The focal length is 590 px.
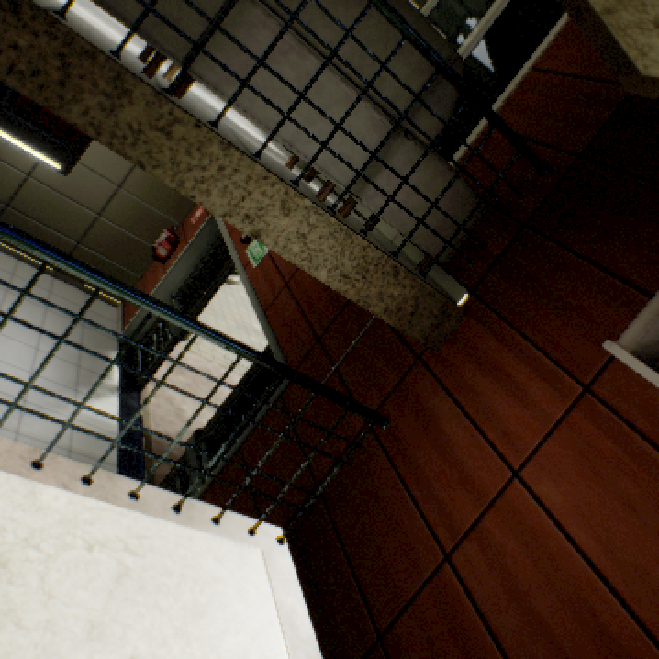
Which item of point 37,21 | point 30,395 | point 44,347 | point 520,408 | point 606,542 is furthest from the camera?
point 44,347

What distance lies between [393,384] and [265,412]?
1.32 m

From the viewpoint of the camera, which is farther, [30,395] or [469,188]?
[30,395]

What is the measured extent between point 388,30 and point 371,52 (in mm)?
138

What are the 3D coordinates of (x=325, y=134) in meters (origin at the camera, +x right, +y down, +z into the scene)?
(-0.01, -1.02, 2.95)

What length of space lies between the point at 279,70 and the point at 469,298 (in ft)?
5.45

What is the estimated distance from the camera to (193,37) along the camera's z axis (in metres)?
2.55

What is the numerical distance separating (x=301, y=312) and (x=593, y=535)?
2.95 m

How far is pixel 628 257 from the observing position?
2689 millimetres

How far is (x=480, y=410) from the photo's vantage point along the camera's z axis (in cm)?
302

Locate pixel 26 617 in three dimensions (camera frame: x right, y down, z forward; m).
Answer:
(-1.07, 1.00, 2.37)

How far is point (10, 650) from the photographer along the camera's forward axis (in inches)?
88.2

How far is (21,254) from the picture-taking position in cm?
834

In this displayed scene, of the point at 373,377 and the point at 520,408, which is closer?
the point at 520,408

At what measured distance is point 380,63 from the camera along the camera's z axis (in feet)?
9.07

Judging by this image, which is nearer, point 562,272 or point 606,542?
point 606,542

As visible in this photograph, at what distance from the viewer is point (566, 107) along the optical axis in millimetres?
3443

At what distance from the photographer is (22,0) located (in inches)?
79.9

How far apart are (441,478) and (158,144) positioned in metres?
2.07

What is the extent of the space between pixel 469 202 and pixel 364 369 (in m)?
1.27

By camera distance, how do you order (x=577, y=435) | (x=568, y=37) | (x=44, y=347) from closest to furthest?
(x=577, y=435)
(x=568, y=37)
(x=44, y=347)

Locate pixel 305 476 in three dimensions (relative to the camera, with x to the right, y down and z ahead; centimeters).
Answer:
(-13, 89, 390)

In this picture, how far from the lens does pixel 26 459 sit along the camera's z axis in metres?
2.96
